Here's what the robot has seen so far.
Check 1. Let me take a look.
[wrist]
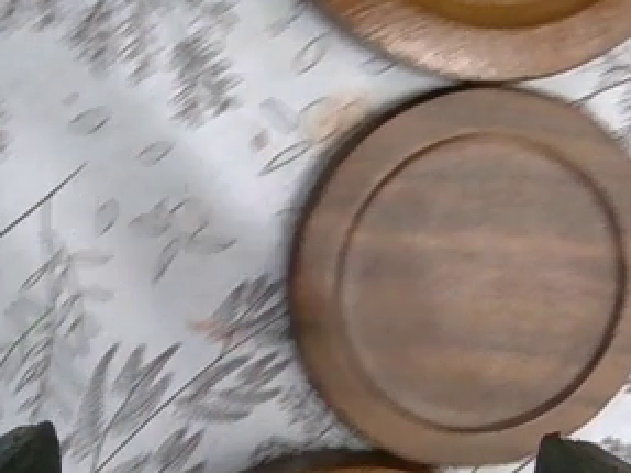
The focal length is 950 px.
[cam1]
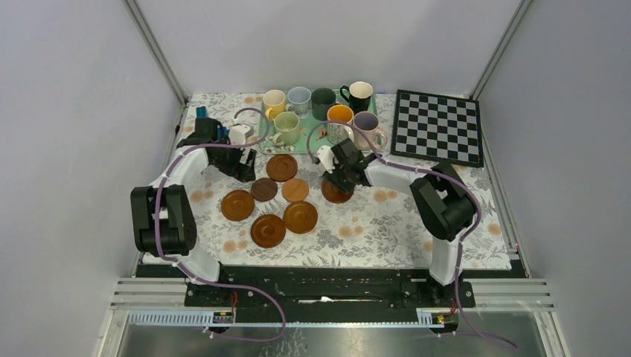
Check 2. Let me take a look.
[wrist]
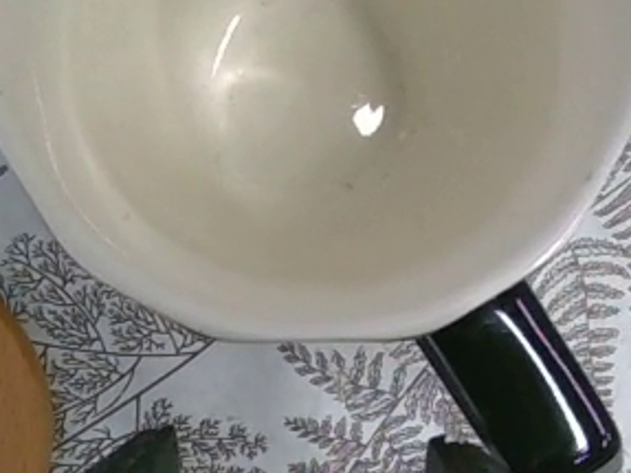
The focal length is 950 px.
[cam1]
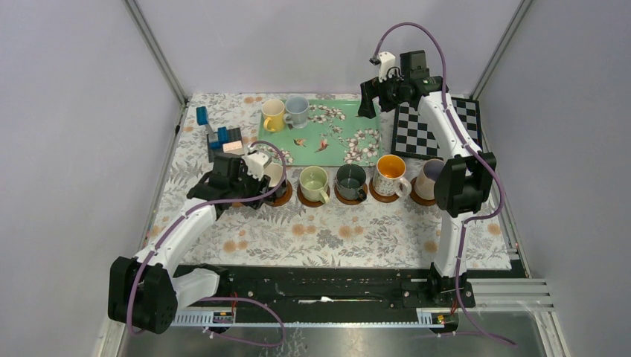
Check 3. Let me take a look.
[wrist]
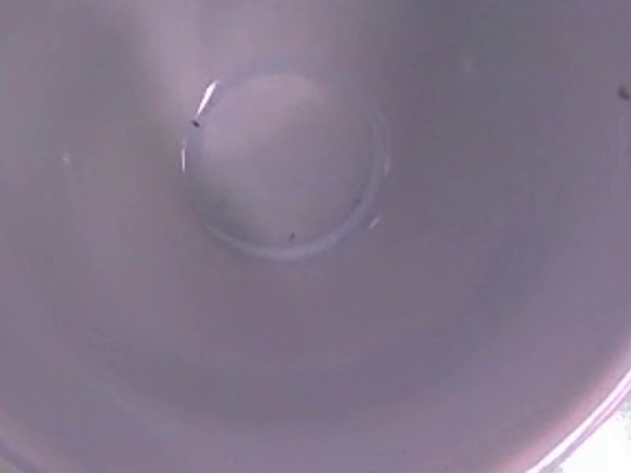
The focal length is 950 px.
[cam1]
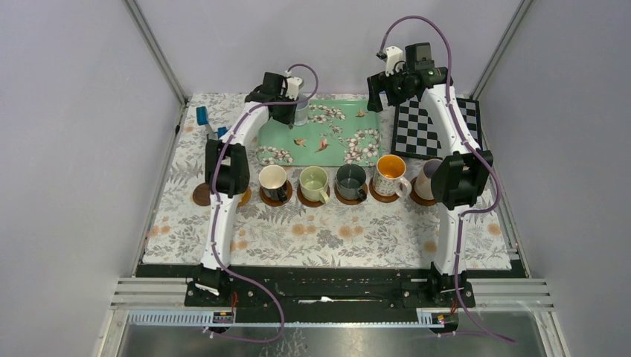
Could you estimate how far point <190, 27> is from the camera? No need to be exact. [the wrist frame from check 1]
207 millimeters
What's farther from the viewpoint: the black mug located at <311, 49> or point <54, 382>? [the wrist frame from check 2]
point <54, 382>
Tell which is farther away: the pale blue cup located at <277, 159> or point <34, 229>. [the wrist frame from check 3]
the pale blue cup located at <277, 159>
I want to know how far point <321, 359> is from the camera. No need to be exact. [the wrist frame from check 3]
111 millimeters
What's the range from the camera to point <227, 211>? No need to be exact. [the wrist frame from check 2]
121 millimeters
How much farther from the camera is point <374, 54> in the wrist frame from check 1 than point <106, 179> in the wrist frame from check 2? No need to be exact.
99 millimeters
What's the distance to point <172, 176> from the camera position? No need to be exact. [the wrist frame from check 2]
121 millimeters
